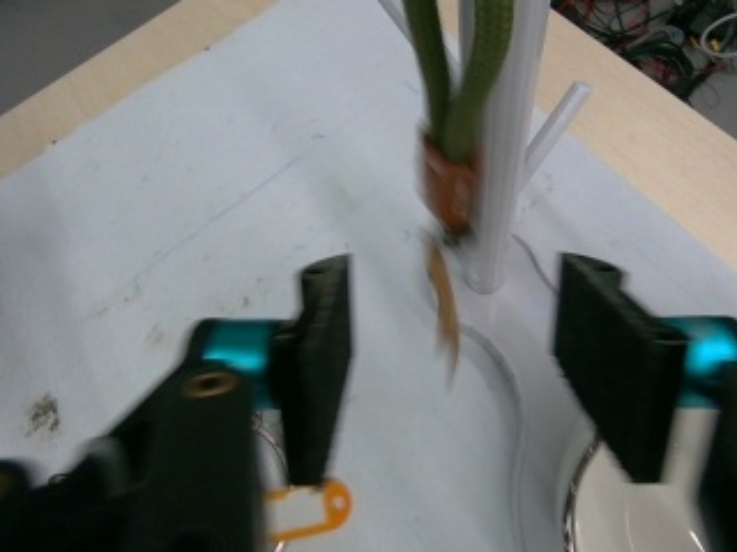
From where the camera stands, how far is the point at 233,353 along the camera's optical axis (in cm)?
7.9

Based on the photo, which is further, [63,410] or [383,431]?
[63,410]

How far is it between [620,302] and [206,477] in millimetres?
69

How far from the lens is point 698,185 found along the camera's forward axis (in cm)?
28.3

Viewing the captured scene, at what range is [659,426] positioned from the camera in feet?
0.246

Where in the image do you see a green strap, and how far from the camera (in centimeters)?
[491,74], 11.6 centimeters

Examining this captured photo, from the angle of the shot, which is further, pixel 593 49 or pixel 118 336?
pixel 593 49

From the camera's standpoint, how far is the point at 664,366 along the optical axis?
0.072 meters

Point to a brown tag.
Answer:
(445, 182)

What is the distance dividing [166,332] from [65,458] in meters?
0.083

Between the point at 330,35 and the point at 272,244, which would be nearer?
the point at 272,244

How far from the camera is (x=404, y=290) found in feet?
0.907

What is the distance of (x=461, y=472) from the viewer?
237 mm

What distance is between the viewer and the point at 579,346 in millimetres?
96

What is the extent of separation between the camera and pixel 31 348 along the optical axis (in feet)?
1.017

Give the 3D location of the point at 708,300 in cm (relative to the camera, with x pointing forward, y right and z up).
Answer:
(24.1, 17.2, -1.2)

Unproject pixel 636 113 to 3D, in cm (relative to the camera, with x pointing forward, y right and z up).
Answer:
(30.9, 17.3, 10.5)

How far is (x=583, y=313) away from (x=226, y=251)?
9.87 inches

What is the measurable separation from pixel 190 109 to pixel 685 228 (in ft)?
1.066
